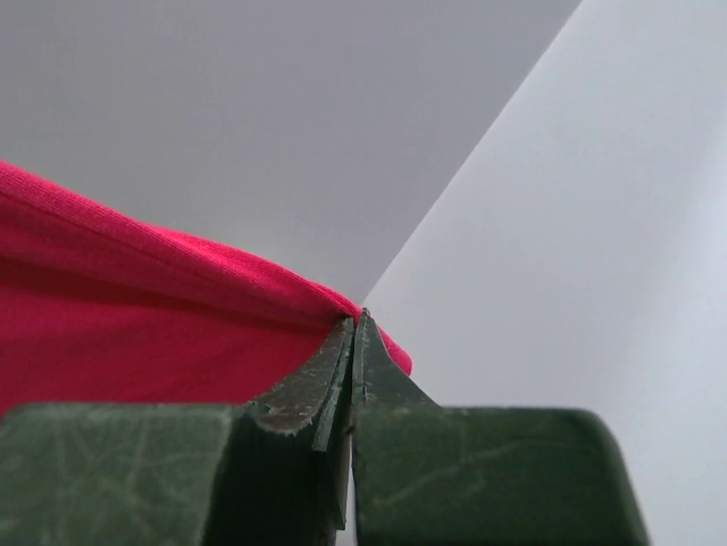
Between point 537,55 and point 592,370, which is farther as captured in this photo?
point 537,55

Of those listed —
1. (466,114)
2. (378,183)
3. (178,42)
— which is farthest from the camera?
(378,183)

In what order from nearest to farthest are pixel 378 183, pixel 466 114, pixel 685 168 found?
1. pixel 685 168
2. pixel 466 114
3. pixel 378 183

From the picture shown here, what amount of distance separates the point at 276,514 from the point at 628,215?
476mm

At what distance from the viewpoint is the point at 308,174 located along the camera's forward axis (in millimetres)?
778

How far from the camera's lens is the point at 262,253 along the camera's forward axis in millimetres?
872

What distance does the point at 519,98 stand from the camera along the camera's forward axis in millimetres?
699

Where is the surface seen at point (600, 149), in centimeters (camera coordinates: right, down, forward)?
(25.8, -13.7, 50.3)

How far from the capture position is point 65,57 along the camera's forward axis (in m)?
0.643

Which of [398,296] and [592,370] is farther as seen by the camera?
[398,296]

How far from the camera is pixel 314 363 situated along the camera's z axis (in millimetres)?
103

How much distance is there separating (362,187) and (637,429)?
573mm

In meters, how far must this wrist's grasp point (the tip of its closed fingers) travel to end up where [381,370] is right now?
0.052

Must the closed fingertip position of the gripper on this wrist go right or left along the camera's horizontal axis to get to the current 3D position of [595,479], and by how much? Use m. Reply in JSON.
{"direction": "right", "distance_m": 0.021}

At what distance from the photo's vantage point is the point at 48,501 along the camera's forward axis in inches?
1.19

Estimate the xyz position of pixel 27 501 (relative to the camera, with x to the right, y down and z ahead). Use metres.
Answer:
(-0.024, 0.016, 0.030)

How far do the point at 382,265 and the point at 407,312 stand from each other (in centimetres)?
17.5

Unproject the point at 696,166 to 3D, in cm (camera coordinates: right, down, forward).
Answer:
(29.0, -9.3, 39.4)

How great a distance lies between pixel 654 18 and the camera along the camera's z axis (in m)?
0.506

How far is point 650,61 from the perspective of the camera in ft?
1.601

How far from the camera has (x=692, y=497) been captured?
300mm

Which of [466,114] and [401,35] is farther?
[466,114]

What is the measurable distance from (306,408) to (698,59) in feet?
1.781

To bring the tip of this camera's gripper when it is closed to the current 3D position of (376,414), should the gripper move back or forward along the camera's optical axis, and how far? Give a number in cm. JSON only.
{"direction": "back", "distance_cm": 11.5}

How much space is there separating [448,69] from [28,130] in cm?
66.9

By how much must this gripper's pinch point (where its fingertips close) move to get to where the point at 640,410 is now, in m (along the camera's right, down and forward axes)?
(0.221, 0.094, 0.207)

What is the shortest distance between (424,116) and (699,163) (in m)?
0.423
